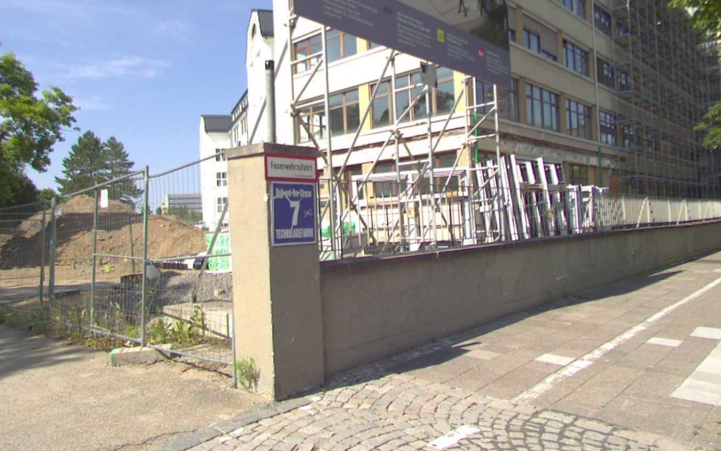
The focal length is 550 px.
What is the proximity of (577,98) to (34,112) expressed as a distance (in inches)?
1272

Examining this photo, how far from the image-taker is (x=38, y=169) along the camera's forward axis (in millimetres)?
24314

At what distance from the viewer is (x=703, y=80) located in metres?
65.6

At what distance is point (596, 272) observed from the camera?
10.1 metres

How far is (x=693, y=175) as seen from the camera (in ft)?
211

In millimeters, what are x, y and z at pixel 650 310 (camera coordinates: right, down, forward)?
(3906, 1111, 7839)

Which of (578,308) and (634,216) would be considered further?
(634,216)

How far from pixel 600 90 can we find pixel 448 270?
38991 millimetres

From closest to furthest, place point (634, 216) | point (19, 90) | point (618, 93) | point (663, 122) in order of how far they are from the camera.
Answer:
point (634, 216) < point (19, 90) < point (618, 93) < point (663, 122)

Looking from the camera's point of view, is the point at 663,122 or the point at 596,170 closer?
the point at 596,170

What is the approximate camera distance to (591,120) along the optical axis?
129 ft

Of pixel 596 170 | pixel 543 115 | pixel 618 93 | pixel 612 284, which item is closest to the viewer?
pixel 612 284

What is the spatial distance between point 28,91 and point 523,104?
2619 centimetres

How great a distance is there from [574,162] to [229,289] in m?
31.3

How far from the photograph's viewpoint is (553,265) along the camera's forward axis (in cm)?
865

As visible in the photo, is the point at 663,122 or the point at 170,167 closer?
the point at 170,167

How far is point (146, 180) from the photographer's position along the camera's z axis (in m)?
5.60

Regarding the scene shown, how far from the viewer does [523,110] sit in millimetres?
30238

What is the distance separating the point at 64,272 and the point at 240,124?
60064 mm

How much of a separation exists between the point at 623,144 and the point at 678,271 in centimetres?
3610

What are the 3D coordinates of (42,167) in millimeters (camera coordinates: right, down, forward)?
(-14891, -2617, 24241)

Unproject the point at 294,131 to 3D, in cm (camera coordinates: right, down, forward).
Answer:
(-410, -563, 3316)

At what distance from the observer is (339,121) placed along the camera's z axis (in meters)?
37.6
